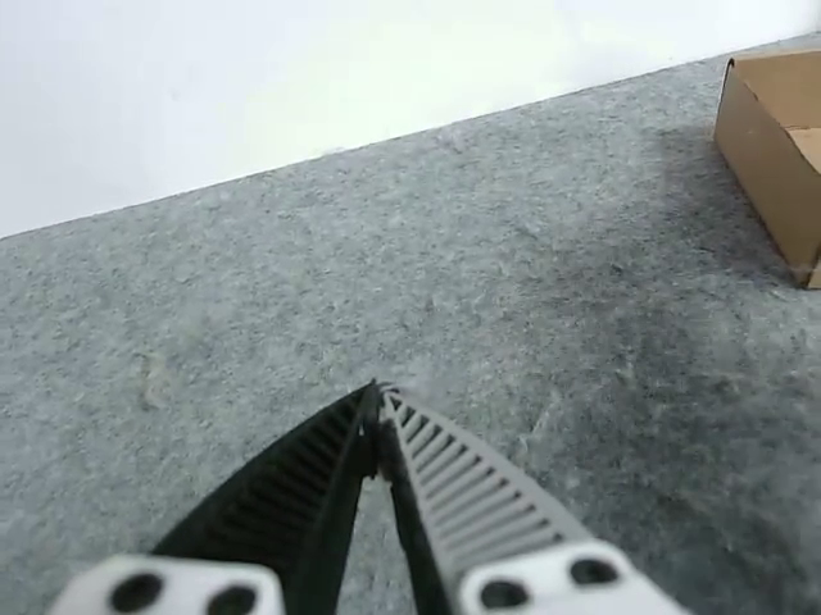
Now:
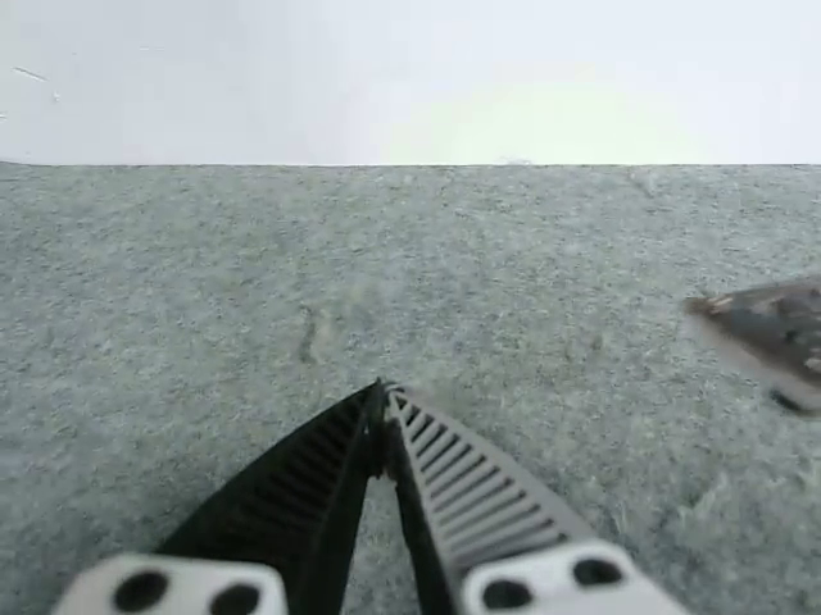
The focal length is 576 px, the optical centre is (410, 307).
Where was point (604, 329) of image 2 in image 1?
[435, 290]
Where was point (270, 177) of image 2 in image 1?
[81, 230]
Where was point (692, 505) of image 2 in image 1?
[531, 430]
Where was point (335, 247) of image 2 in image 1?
[162, 285]
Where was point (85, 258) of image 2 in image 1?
out of view
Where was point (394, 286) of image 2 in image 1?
[228, 306]
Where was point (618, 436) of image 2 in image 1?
[461, 387]
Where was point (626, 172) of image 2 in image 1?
[435, 135]
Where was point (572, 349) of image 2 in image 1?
[408, 317]
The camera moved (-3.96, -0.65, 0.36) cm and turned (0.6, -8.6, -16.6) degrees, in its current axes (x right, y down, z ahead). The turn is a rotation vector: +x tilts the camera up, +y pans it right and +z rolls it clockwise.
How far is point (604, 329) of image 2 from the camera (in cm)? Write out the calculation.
Match in image 1: (435, 290)
Lens distortion: small
Without the rotation = (435, 290) rotated by (-0.6, 8.6, 16.6) degrees = (525, 316)
Shift in x = 525 − 604 = -79 px
Pixels from centre = 525 − 410 = 115 px
Depth = (focal length × move right − pixels from centre × move ahead) ÷ shift = (576 × (-3.96) − 115 × 0.36) ÷ (-79) = (-2280.96 − 41.4) ÷ (-79) = -2322.36 ÷ (-79) = 29.4 cm
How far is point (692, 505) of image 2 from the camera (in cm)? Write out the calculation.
Match in image 1: (531, 430)
Lens distortion: small
Without the rotation = (531, 430) rotated by (-0.6, 8.6, 16.6) degrees = (580, 485)
Shift in x = 580 − 692 = -112 px
Pixels from centre = 580 − 410 = 170 px
Depth = (focal length × move right − pixels from centre × move ahead) ÷ shift = (576 × (-3.96) − 170 × 0.36) ÷ (-112) = (-2280.96 − 61.2) ÷ (-112) = -2342.16 ÷ (-112) = 20.9 cm
